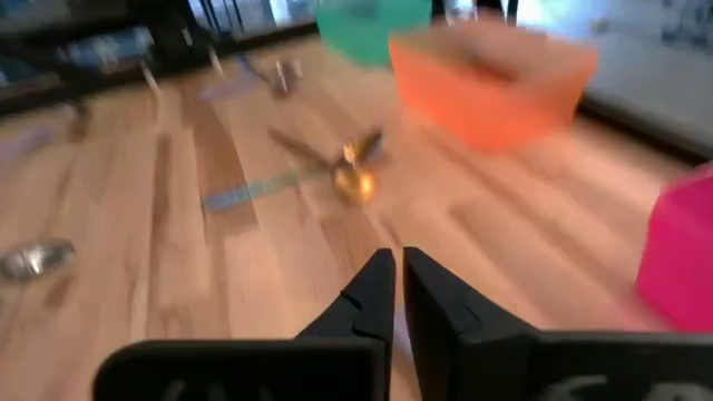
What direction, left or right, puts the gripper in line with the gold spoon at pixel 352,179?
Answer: That's left.
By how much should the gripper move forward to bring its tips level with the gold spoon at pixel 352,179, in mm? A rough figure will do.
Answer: About 210 millimeters along the axis.
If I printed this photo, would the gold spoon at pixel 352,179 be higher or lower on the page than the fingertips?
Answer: The gold spoon at pixel 352,179 is higher in the photo.
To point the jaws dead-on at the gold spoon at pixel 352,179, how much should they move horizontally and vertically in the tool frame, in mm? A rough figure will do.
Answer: Move the gripper 21 millimeters left and 39 millimeters down.
